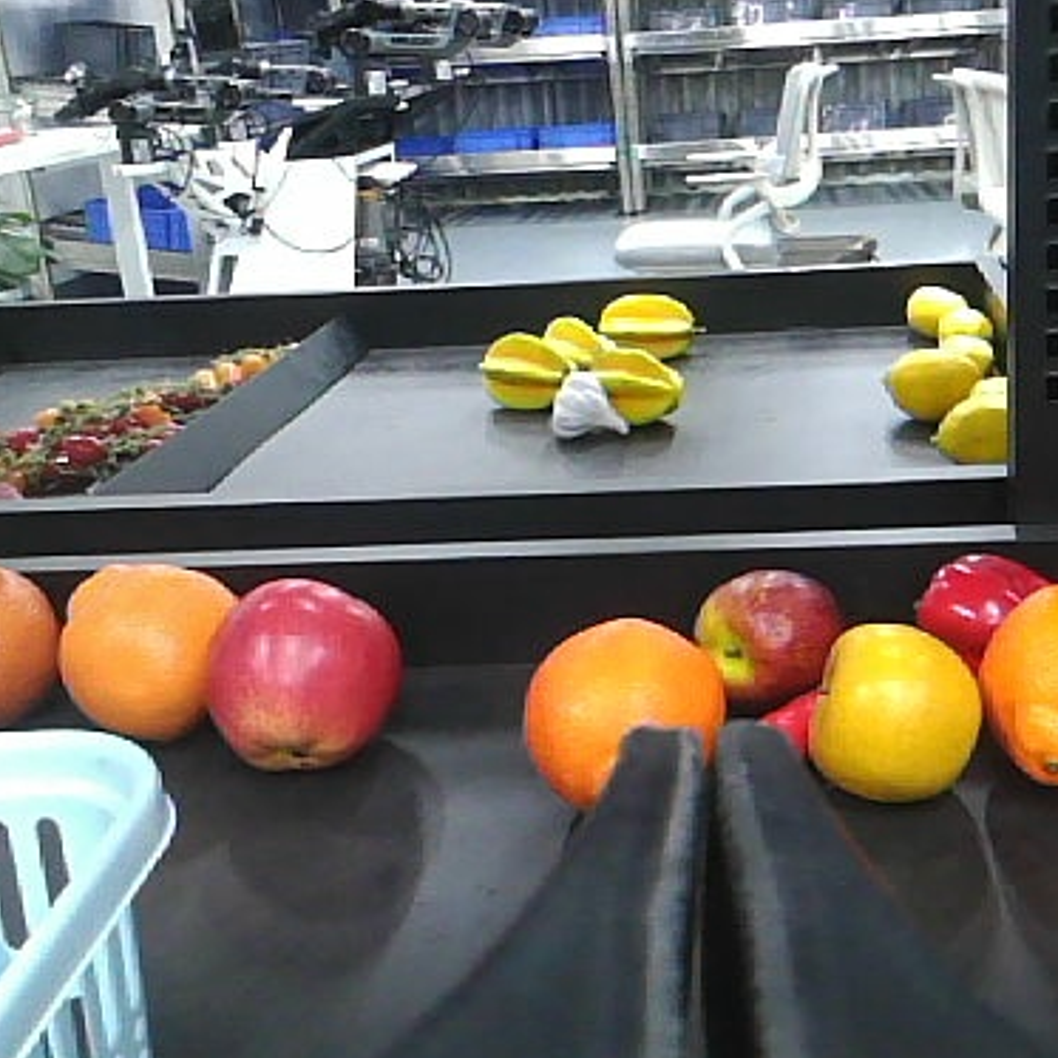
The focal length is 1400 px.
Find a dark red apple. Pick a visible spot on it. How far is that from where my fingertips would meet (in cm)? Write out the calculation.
Where the fingertips would meet: at (703, 827), depth ~ 12.0 cm
Dark red apple: at (302, 685), depth ~ 68.5 cm
Forward = object depth - fingertip depth = 68.5 - 12.0 = 56.5 cm
Right of the fingertips ~ -19.4 cm
Down from the fingertips ~ 7.1 cm
Straight-line distance = sqrt(forward**2 + right**2 + down**2) = sqrt(56.5**2 + (-19.4)**2 + 7.1**2) = 60.2 cm
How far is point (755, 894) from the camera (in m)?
0.089
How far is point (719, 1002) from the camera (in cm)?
10.4
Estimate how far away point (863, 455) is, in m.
1.142
